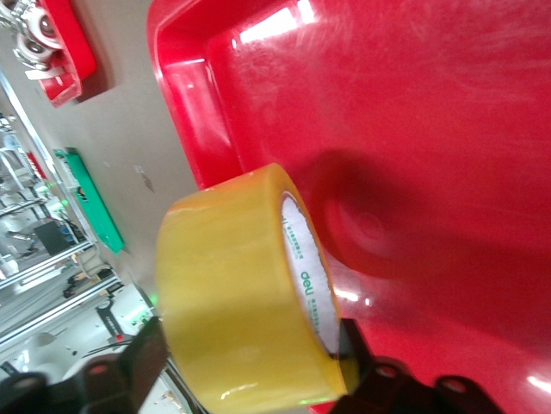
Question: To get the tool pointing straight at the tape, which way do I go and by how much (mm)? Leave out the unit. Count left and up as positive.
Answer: +5, +35

